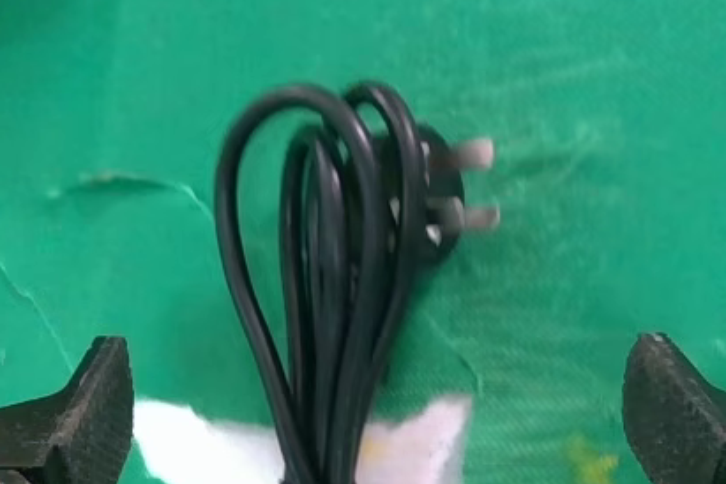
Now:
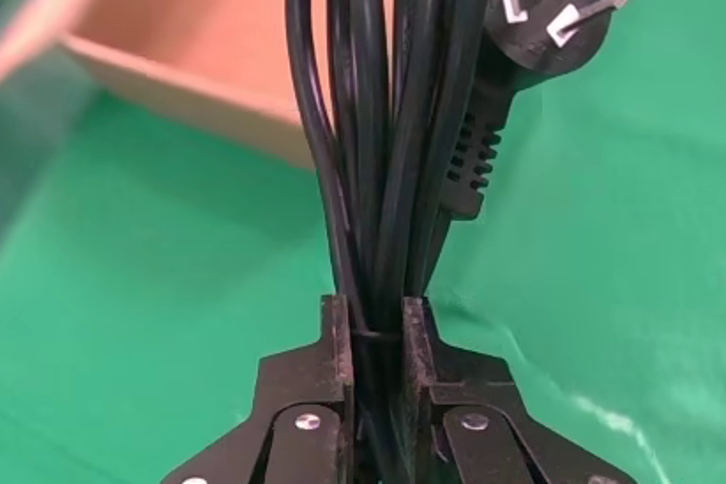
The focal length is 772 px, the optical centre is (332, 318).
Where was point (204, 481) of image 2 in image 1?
on the gripper
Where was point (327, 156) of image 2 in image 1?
moved
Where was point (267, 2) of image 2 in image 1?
out of view
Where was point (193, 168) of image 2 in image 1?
out of view
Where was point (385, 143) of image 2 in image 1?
moved
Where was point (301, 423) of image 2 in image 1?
on the gripper
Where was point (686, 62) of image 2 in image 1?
out of view
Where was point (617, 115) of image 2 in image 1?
out of view
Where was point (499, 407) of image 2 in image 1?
on the gripper
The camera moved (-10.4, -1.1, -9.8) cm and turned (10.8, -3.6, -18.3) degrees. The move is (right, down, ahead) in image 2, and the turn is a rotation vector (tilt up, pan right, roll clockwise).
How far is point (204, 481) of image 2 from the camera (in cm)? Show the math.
In image 1: it moves with the camera, so can't triangulate
Depth by eye ≈ 10.9 cm
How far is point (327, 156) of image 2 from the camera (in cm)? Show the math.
In image 1: it moved, so can't triangulate
Depth by eye ≈ 16.7 cm
